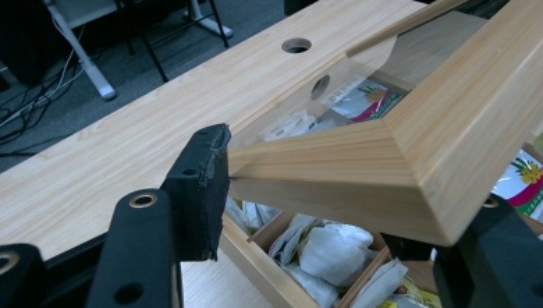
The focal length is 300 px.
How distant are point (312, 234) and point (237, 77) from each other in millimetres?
318

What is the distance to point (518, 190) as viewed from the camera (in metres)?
0.22

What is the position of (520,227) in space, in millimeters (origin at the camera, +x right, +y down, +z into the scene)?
(53, 16, 64)

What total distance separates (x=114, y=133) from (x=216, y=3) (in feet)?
7.18

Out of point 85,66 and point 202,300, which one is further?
point 85,66

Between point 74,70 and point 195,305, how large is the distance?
2.04m

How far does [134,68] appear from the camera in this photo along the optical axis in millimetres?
1790

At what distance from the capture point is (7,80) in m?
1.77

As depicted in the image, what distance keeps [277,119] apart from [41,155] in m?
0.33

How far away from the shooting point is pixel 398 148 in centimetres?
6.7

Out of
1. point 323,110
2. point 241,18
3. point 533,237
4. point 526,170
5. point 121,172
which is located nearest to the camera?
point 533,237

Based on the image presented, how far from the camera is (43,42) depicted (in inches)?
70.40

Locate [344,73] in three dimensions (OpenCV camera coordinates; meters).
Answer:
(0.077, -0.085, 0.317)

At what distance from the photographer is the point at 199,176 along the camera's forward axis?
0.264 feet

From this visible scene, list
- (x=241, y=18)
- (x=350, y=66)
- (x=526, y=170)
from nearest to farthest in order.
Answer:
(x=526, y=170), (x=350, y=66), (x=241, y=18)

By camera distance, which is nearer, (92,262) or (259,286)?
(92,262)

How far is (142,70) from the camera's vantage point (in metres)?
1.77

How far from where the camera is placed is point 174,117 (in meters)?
0.42

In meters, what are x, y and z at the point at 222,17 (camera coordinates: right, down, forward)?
(-0.347, -0.957, 2.123)

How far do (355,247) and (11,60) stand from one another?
217.1 centimetres

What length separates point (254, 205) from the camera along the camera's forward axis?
24.2 cm

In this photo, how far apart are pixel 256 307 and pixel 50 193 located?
27.9 cm

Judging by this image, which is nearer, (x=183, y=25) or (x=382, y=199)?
(x=382, y=199)
